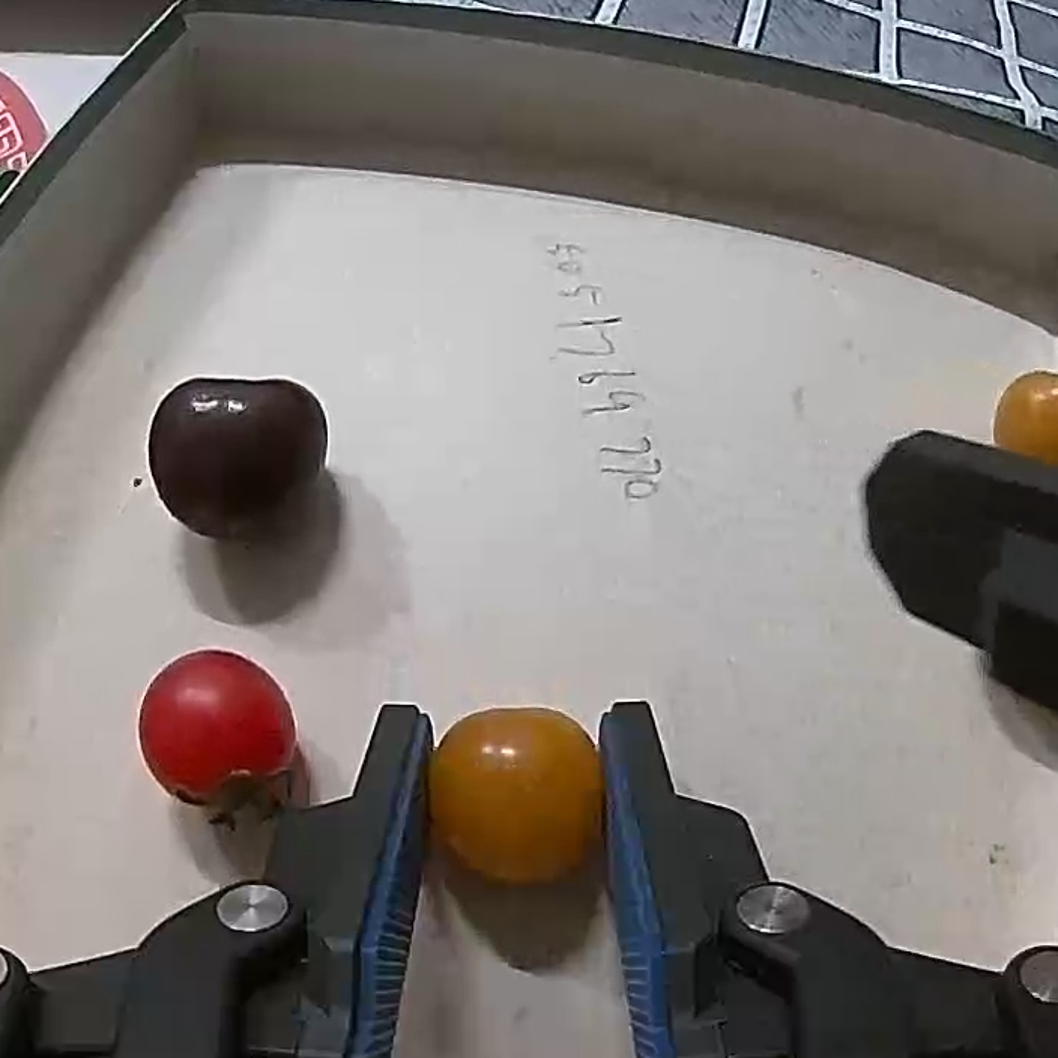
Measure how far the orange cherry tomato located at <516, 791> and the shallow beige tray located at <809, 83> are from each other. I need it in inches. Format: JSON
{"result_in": 5.5}
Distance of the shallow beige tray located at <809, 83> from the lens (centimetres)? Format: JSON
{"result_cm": 16.3}
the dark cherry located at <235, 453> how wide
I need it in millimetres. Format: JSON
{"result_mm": 27}
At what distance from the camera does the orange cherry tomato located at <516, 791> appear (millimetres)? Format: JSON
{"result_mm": 106}
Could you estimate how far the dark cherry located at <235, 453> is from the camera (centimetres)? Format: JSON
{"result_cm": 13.2}
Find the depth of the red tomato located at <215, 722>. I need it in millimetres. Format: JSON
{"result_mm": 112}
